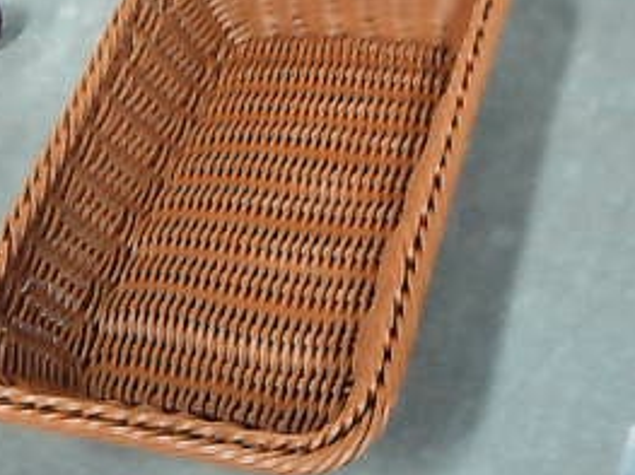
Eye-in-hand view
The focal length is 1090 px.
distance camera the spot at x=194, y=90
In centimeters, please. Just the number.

56.6

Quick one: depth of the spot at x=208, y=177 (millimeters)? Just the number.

532

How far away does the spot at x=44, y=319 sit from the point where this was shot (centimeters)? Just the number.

47.4

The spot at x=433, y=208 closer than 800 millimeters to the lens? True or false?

true

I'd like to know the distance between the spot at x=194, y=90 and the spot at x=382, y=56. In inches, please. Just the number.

3.9

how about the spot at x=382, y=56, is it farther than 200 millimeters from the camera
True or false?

true

